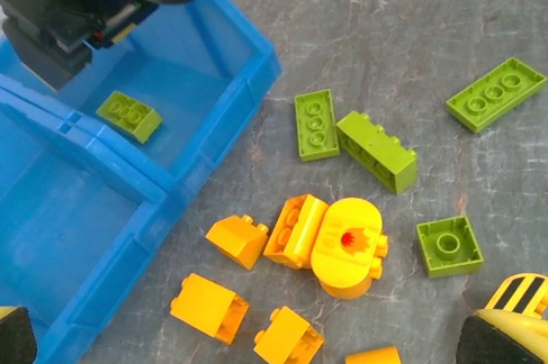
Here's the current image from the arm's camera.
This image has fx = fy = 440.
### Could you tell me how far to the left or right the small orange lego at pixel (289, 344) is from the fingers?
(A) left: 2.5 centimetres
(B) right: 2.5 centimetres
B

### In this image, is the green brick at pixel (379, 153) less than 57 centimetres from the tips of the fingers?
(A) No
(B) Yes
B

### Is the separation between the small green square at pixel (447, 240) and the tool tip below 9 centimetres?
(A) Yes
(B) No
B

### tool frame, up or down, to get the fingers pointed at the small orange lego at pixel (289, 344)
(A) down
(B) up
A

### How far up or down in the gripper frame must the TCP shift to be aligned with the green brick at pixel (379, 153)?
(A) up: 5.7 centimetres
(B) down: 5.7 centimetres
B

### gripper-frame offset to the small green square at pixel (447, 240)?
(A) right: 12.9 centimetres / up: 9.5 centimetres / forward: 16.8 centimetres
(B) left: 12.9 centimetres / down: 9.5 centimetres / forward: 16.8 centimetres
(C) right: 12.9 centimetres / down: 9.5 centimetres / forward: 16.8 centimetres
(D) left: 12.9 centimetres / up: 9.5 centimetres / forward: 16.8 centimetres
C

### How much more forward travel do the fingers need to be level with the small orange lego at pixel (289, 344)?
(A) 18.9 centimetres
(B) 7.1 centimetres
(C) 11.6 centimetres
C

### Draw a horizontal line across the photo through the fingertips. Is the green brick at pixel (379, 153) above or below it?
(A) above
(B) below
A

